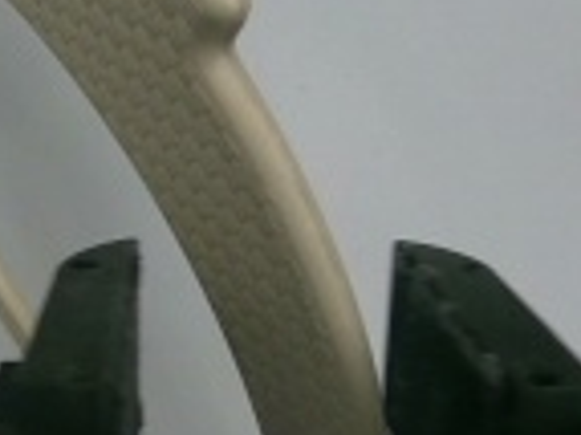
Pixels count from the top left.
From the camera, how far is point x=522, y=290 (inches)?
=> 10.6 in.
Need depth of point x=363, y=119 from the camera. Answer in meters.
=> 0.268 m.
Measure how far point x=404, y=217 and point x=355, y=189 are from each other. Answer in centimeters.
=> 1.7 cm.
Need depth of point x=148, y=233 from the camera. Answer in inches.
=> 8.7 in.
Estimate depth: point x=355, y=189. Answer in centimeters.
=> 25.6 cm.
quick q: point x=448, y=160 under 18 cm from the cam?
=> Nope.
